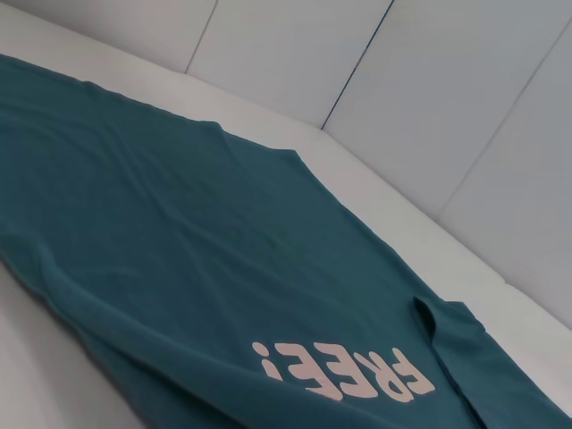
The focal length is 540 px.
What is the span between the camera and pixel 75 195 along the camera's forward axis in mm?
429

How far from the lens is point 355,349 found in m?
0.438

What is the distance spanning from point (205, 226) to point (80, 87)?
11.04 inches

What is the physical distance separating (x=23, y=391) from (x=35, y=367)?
1.6cm

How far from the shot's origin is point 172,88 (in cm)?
90.6

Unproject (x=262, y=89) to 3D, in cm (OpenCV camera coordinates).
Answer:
(-3.9, -27.7, 117.6)

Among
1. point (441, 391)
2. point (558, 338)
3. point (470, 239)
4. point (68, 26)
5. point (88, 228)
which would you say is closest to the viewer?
point (88, 228)

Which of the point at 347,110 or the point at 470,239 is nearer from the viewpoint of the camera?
the point at 470,239

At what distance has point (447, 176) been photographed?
1.068 metres

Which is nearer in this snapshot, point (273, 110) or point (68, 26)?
point (68, 26)

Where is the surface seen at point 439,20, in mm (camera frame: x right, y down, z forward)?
(328, -410, 1137)

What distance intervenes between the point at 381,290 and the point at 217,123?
0.366 metres

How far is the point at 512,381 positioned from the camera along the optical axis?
52.6 cm

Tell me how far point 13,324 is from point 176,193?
10.38 inches

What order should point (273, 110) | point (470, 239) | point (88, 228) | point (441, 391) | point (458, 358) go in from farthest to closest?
point (273, 110)
point (470, 239)
point (458, 358)
point (441, 391)
point (88, 228)

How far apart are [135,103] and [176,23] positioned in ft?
1.173

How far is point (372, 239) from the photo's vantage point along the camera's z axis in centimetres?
71.4

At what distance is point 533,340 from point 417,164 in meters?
0.498

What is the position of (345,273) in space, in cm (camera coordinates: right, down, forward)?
(6.8, 5.9, 57.1)

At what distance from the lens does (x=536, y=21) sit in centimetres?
98.9

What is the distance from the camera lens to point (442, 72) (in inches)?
43.78

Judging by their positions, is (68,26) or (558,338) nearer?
(558,338)

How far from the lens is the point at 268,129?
1019 mm
